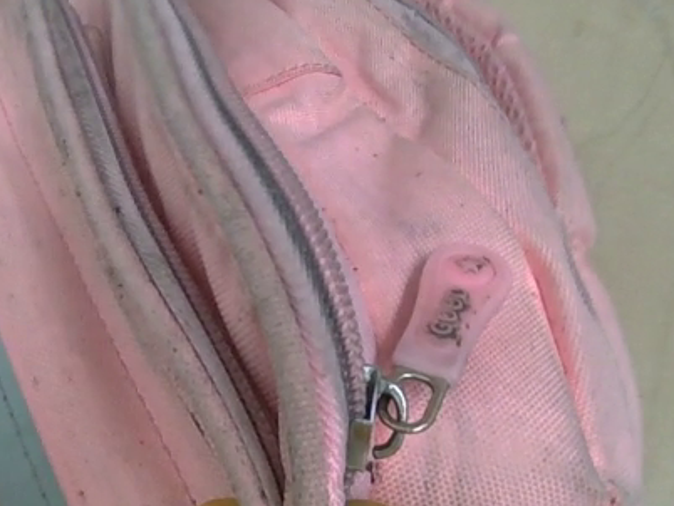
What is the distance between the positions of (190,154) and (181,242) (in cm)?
1.4

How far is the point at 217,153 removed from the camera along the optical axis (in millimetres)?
105

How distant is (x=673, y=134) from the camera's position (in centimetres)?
29.1

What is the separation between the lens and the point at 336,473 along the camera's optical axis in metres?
0.08

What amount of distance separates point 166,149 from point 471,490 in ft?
0.26

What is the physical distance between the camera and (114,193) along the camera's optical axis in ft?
0.36

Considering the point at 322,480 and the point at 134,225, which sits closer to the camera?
the point at 322,480

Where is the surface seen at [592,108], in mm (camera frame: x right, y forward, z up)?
(112, 303, 64)

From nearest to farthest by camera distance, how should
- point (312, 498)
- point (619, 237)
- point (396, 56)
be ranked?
point (312, 498), point (396, 56), point (619, 237)

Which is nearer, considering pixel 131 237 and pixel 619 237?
pixel 131 237

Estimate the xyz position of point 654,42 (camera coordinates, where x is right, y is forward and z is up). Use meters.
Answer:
(0.144, 0.316, 0.095)

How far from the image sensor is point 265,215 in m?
0.10

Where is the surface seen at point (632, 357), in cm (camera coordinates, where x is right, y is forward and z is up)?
(10.9, 24.8, -3.9)

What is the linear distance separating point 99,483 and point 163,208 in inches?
2.22

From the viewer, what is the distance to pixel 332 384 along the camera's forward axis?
0.09 meters

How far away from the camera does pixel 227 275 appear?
0.10 metres

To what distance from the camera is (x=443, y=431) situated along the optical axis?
0.11m

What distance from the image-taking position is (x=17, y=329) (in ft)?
0.43

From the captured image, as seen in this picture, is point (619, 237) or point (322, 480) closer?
point (322, 480)

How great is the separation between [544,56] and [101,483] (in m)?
0.28

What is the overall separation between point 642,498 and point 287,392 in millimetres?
191

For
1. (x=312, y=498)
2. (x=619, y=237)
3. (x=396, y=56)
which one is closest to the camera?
(x=312, y=498)

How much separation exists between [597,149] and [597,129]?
1.1 centimetres
